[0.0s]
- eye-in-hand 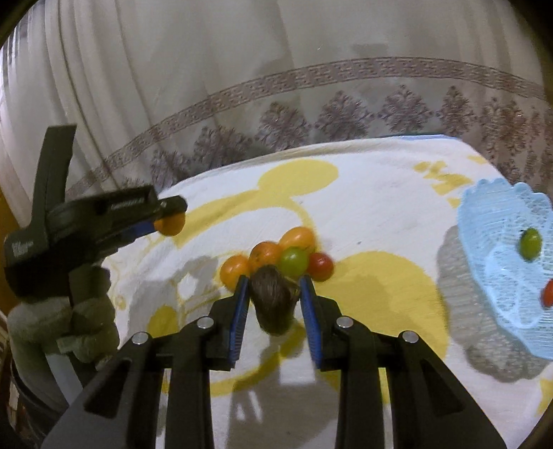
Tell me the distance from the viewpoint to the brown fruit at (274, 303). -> Depth: 110 millimeters.
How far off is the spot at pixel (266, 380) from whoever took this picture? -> Roughly 153 millimeters from the viewpoint.
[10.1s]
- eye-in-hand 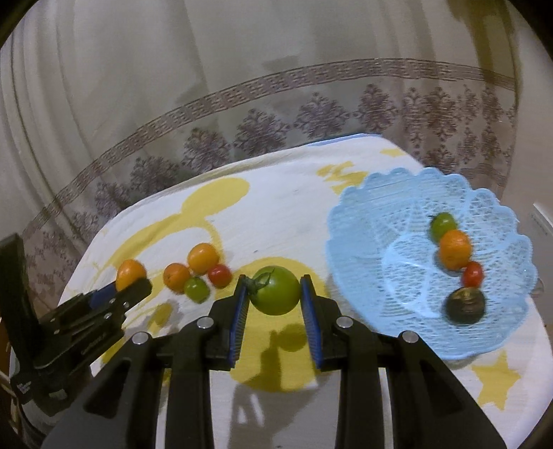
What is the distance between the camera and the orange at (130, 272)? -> Estimated at 170 millimeters.
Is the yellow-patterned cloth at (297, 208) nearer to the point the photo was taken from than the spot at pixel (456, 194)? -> no
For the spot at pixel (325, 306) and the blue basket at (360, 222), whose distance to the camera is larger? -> I'd go with the blue basket at (360, 222).
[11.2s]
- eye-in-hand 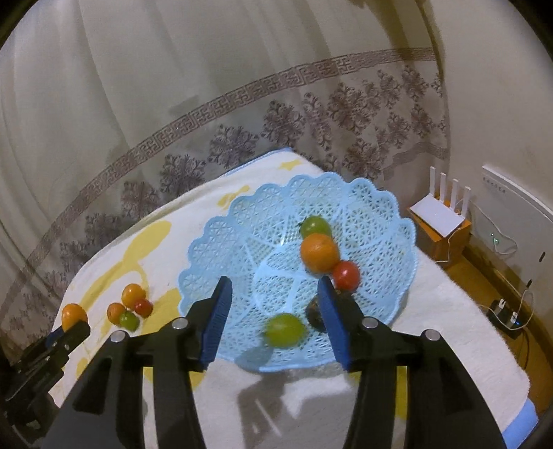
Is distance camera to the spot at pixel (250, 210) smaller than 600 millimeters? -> yes
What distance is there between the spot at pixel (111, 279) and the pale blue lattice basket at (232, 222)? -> About 343 millimeters.
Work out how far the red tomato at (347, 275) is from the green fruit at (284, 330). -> I'd say 70 millimeters.
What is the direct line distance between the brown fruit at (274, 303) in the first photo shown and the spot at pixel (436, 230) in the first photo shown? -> approx 211 millimeters
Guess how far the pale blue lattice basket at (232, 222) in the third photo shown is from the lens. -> The camera is 261 millimeters from the pale blue lattice basket at (232, 222) in the third photo shown.
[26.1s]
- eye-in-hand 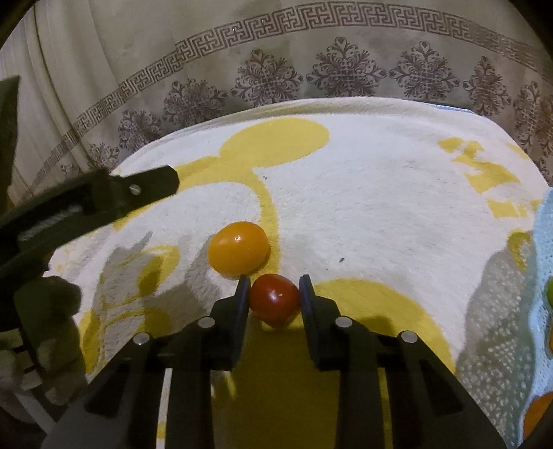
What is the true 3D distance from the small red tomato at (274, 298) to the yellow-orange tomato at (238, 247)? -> It's about 43 millimeters.
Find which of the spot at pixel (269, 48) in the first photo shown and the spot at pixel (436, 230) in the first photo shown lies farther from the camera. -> That's the spot at pixel (269, 48) in the first photo shown.
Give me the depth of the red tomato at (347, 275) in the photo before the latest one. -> About 175 millimeters from the camera.
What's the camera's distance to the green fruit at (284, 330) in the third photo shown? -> Estimated at 144 millimeters.
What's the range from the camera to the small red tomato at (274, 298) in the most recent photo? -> That's 110 millimeters.
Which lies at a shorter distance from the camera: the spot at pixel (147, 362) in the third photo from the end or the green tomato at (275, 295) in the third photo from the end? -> Closer: the spot at pixel (147, 362) in the third photo from the end
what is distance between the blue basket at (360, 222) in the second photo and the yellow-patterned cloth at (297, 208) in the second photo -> The distance is about 116 millimeters.
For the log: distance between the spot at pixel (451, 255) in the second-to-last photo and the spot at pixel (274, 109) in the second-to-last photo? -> Looks like 883 millimeters.
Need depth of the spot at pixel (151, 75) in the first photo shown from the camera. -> The spot at pixel (151, 75) in the first photo shown sits about 390 millimeters away.
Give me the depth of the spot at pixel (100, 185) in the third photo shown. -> 454 millimeters from the camera.
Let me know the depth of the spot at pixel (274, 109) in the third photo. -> The camera is 520 millimeters from the spot at pixel (274, 109) in the third photo.
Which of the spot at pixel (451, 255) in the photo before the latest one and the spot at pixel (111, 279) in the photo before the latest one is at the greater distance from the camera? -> That's the spot at pixel (451, 255) in the photo before the latest one.
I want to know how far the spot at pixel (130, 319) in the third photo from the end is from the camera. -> That's 237 millimeters.
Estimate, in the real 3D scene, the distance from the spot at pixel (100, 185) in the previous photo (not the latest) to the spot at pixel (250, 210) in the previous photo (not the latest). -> Straight line: 501 millimeters.
